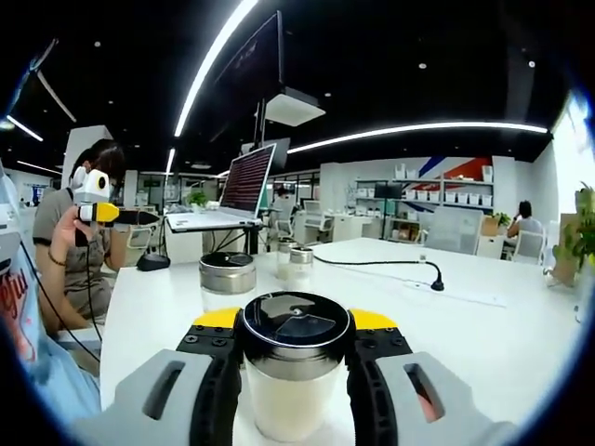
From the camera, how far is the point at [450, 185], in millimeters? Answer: 3642
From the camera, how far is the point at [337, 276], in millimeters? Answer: 492
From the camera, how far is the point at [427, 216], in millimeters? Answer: 2841
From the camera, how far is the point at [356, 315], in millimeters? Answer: 91
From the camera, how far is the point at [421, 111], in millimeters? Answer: 2604
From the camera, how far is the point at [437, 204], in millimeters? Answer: 3925
